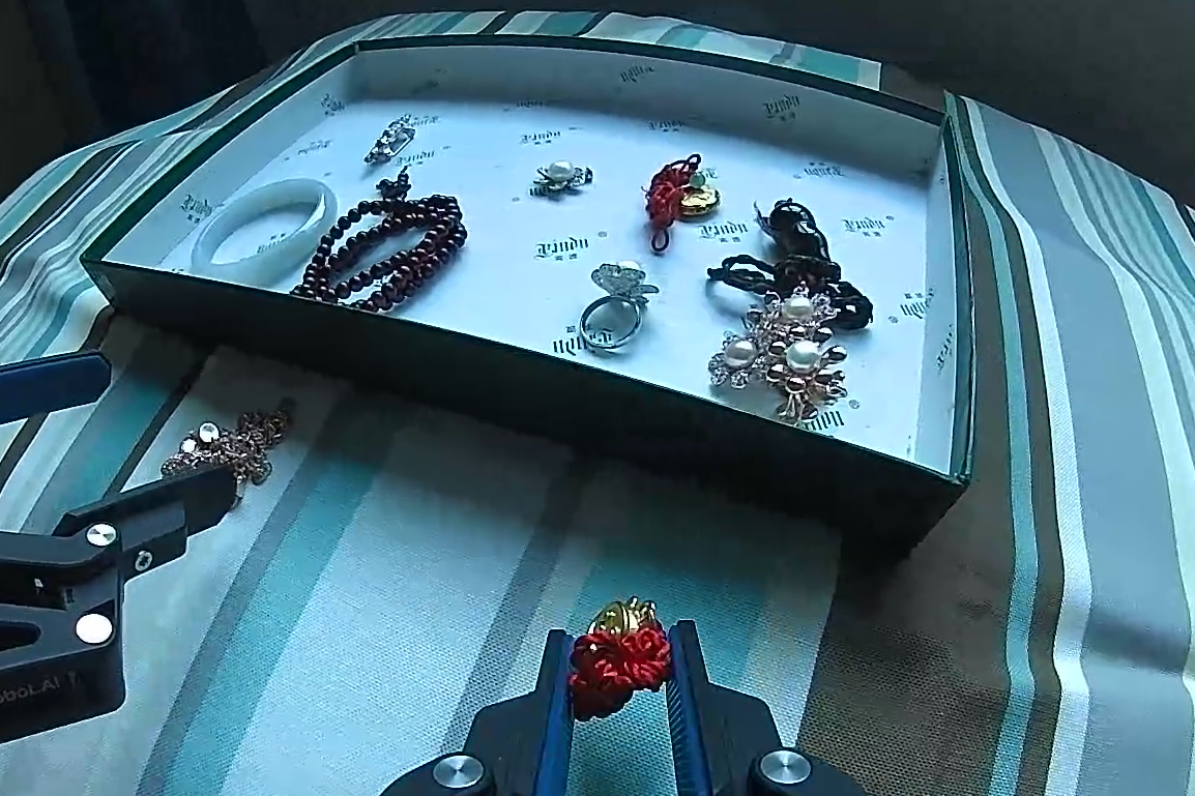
tray (x, y): <532, 405>
red knotted charm pixel: <617, 671>
pixel of the striped cloth: <367, 627>
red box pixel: no red box in view
